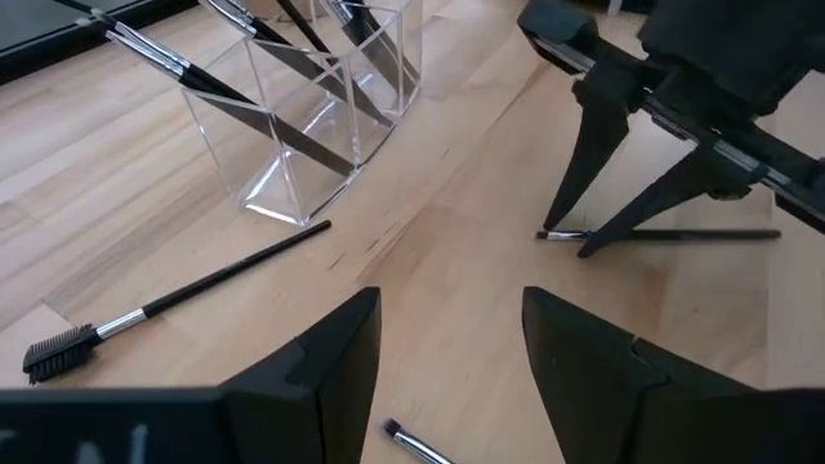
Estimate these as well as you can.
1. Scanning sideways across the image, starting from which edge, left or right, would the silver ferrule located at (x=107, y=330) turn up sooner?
left
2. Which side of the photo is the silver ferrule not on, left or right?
right
